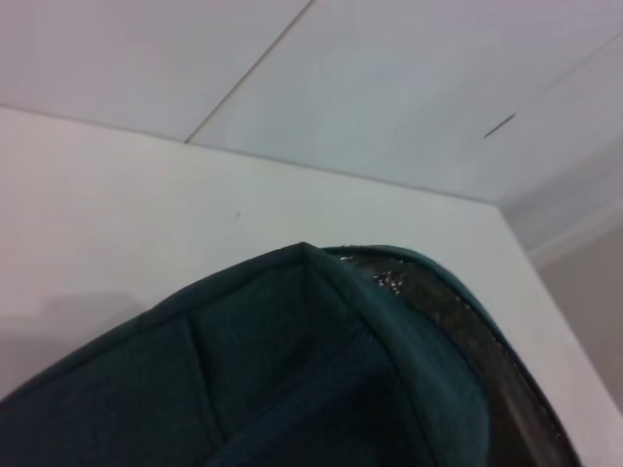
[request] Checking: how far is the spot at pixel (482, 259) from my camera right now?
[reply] ~31.7 in
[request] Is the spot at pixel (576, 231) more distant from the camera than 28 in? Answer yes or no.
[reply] yes
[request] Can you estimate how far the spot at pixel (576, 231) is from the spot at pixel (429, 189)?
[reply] ~25.6 in
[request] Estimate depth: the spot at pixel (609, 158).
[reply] ~37.3 in
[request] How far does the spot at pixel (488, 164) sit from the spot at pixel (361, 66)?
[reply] ~14.2 in
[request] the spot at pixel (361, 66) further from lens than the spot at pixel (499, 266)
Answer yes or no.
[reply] no
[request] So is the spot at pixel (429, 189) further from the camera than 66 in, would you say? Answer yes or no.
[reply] no
